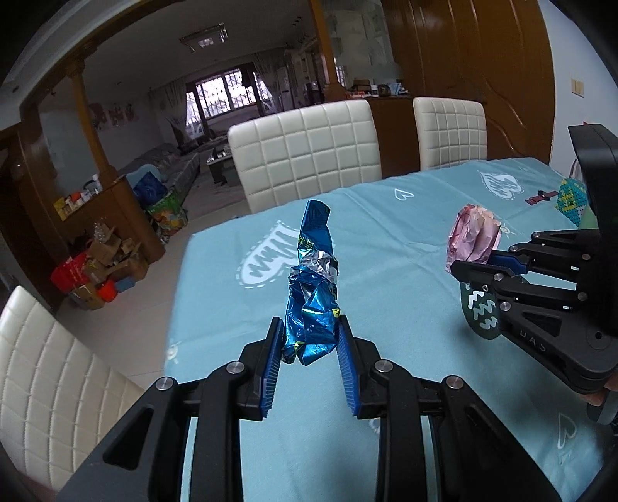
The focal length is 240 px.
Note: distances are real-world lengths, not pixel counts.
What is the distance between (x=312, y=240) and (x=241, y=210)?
7.616 feet

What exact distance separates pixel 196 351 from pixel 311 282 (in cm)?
24.7

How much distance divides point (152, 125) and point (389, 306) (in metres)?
5.774

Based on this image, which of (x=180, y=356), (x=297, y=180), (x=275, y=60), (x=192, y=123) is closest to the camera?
(x=180, y=356)

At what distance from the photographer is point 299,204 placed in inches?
20.41

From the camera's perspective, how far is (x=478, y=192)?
44.5 centimetres

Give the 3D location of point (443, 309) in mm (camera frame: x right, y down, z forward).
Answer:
(169, 58, 260)

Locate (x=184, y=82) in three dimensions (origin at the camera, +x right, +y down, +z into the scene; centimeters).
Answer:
(-282.4, -406.8, 364.0)

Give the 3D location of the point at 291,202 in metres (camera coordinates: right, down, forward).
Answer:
(-0.040, -0.138, 0.531)

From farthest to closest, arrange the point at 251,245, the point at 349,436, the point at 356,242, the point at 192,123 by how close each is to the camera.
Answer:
the point at 192,123
the point at 251,245
the point at 356,242
the point at 349,436

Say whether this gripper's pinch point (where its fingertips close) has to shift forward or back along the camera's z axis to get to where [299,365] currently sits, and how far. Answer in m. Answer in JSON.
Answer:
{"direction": "forward", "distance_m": 0.116}

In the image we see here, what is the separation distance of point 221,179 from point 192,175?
3.007 ft

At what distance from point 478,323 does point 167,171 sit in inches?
168.64

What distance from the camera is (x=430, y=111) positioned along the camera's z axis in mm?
593

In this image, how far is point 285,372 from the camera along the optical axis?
9.52 inches

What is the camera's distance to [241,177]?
565 mm

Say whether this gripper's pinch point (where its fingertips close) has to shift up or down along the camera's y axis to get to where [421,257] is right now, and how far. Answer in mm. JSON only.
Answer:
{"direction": "up", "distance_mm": 43}

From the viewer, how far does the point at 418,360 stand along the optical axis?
0.221 meters

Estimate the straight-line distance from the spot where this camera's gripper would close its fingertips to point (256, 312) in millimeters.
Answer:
199

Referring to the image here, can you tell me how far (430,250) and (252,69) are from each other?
5.853m

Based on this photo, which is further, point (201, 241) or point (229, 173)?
point (229, 173)

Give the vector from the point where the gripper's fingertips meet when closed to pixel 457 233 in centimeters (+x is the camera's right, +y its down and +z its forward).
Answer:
(10.9, -5.6, 1.8)

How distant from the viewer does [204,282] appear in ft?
1.247

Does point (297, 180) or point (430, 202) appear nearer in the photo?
point (430, 202)

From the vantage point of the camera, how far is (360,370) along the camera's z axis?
0.249 ft

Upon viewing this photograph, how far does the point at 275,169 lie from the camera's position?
0.580m

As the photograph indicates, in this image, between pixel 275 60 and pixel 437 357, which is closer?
pixel 437 357
